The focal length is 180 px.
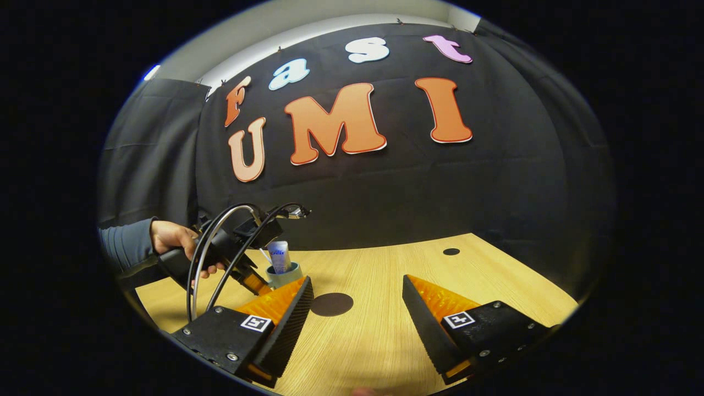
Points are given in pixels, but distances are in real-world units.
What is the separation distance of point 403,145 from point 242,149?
75.9cm

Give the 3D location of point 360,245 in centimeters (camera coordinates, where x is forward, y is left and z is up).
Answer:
(65.6, -2.4, -18.0)

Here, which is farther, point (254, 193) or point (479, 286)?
point (254, 193)

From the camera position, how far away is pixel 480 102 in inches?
16.81

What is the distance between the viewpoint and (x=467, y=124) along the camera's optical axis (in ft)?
1.53

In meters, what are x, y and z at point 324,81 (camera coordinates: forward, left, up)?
(0.557, 0.125, 0.576)

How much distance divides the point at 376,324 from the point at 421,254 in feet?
1.02

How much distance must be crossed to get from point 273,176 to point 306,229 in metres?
0.29

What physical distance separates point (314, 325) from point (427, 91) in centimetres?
81.0

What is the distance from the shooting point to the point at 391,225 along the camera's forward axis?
0.61 metres

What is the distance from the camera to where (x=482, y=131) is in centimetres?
45.7

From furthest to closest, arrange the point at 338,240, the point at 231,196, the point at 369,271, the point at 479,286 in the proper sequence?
the point at 231,196
the point at 338,240
the point at 369,271
the point at 479,286

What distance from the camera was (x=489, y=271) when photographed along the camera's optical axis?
273 mm

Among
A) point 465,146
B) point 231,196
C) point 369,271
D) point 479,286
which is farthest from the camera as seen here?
point 231,196

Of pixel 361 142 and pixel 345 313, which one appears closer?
pixel 345 313

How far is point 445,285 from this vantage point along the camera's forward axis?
0.934ft

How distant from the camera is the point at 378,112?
20.86 inches

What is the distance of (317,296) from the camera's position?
32.9cm

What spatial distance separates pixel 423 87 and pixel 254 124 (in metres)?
0.76

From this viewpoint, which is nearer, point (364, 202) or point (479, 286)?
point (479, 286)

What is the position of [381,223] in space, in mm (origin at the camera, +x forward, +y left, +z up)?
(618, -98, -81)

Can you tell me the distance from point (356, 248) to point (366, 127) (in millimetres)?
502

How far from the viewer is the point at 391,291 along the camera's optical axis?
317 mm
